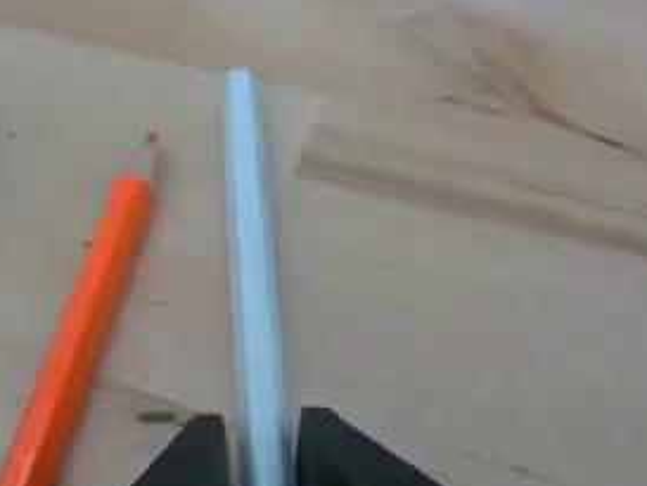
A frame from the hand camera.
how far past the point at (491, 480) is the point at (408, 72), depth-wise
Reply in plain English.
The gap is 5.0 cm.

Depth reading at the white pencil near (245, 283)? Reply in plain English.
I'd estimate 12.7 cm.

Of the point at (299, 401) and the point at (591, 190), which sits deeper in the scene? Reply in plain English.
The point at (591, 190), by depth.

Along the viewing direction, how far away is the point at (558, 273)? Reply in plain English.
It's about 13.3 cm away.

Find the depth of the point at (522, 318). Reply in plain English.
The point at (522, 318) sits about 12.8 cm away.

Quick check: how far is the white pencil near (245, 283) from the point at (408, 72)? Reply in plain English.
The distance is about 6.0 cm.

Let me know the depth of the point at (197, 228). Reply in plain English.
13.6 cm, roughly.

